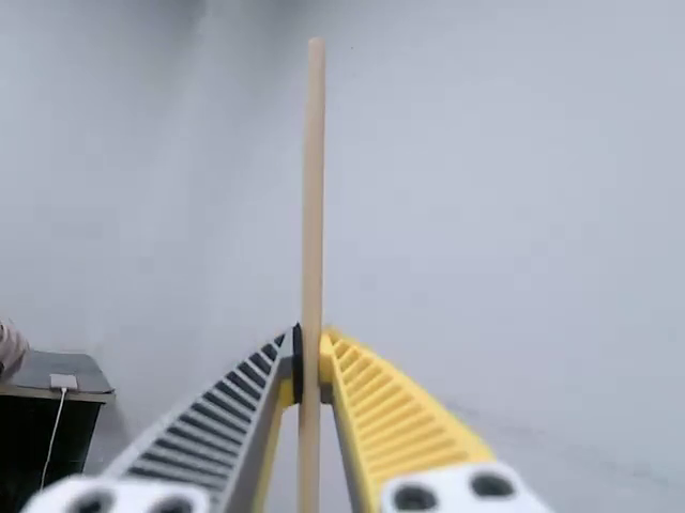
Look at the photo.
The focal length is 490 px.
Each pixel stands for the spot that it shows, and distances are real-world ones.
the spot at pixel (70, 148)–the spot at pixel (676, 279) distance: 147.7 centimeters
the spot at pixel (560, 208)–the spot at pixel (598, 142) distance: 10.0 centimeters
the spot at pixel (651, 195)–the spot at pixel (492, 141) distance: 25.1 centimeters
